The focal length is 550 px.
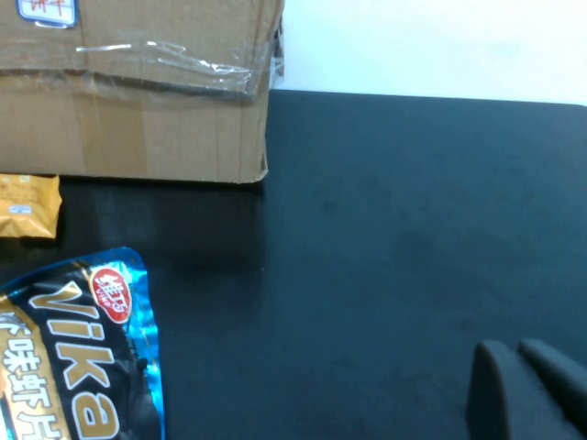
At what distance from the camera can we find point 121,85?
1.303 feet

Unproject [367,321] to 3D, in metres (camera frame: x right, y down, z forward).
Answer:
(0.049, 0.058, 0.361)

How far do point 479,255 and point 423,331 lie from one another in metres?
0.095

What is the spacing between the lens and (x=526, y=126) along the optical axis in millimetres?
582

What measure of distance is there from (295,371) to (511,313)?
0.159m

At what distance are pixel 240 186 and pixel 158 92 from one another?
0.101 metres

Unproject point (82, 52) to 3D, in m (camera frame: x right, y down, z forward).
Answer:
(-0.141, -0.121, 0.378)

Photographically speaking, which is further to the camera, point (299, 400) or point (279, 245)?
point (279, 245)

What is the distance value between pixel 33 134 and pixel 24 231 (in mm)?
80

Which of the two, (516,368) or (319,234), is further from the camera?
(319,234)

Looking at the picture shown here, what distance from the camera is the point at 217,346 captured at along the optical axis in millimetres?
332

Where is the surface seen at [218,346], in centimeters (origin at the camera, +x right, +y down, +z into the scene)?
(-4.4, 6.9, 33.2)

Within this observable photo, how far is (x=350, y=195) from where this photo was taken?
0.461 m

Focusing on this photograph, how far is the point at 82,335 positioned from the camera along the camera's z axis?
31.0 centimetres

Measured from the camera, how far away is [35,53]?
37.8 centimetres

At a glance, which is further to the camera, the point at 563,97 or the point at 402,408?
the point at 563,97

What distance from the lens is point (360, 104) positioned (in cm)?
58.5

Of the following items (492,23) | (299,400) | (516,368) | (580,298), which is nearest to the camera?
(516,368)

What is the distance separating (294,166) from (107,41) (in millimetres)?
183

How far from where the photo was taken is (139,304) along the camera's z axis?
0.337 metres

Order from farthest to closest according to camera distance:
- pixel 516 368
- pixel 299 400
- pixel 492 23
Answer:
pixel 492 23 → pixel 299 400 → pixel 516 368

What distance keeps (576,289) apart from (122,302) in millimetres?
315

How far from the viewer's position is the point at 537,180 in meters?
0.508
